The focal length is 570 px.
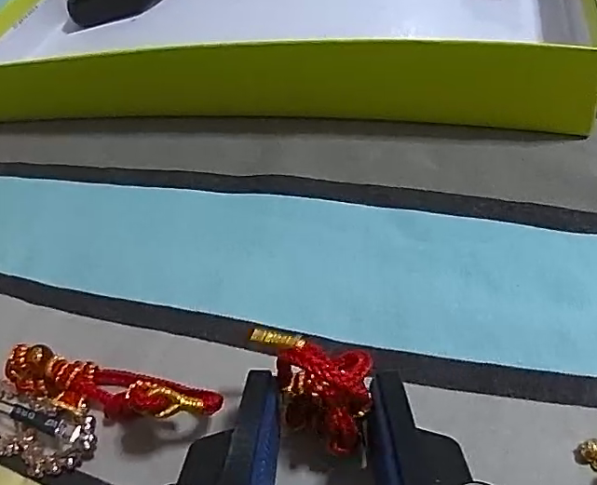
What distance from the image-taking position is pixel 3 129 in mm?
239

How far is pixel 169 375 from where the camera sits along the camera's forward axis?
144 mm

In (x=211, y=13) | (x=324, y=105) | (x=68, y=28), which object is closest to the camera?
(x=324, y=105)

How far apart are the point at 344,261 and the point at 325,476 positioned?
5.9 centimetres

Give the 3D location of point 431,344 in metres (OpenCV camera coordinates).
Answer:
(0.032, 0.025, 0.135)

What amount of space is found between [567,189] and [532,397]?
0.218 feet

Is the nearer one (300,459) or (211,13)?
(300,459)

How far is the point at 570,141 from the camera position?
0.165 m

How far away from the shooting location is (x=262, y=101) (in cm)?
19.2

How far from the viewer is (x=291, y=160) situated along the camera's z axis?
18.5cm

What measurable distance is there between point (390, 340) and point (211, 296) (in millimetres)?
51

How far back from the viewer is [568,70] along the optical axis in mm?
149

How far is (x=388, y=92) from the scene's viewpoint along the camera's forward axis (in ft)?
0.574

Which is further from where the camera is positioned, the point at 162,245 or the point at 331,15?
the point at 331,15

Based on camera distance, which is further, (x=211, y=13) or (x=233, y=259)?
(x=211, y=13)

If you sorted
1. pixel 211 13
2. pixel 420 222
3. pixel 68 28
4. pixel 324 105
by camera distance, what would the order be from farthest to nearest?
pixel 68 28 → pixel 211 13 → pixel 324 105 → pixel 420 222

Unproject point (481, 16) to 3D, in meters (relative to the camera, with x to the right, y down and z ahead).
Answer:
(0.076, -0.094, 0.217)

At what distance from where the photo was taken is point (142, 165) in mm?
199

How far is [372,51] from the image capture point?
16.4 cm

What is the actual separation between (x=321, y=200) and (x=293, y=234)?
0.014m

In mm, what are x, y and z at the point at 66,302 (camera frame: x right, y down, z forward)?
(-72, 18, 167)

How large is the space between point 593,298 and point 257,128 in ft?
0.404

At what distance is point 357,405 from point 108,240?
0.102 meters
